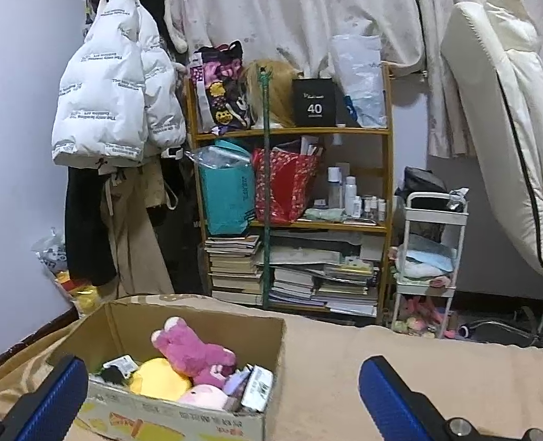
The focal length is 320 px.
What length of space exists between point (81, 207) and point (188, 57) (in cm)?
74.1

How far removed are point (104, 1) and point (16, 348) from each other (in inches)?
54.85

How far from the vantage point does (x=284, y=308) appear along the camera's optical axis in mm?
1188

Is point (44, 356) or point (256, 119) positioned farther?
point (256, 119)

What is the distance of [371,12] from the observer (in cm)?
95.2

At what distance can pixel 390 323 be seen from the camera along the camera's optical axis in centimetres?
108.4

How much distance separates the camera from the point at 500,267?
1170 millimetres

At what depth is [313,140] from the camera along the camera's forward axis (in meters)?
1.077

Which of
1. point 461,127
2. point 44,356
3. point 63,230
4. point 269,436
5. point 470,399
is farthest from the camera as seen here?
point 63,230

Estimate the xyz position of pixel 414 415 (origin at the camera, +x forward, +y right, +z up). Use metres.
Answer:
(0.069, 0.040, -0.049)

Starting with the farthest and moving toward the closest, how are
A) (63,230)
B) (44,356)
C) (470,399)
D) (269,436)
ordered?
(63,230) → (44,356) → (470,399) → (269,436)

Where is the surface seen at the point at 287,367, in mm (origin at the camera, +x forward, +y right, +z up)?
(426, 28, -207)

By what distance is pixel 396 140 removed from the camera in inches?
47.57

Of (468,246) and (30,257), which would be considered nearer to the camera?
(30,257)

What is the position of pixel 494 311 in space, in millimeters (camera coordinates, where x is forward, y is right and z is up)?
(1201, 1055, -368)

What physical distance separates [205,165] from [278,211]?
0.291 m

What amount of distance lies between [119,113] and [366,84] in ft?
2.492

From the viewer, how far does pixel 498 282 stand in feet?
3.904

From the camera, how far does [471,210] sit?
116.0 centimetres

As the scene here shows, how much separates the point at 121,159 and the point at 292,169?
22.18 inches

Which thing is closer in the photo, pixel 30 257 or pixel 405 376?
pixel 405 376

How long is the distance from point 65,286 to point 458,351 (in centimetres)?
125.3

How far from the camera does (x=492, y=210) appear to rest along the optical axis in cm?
88.1
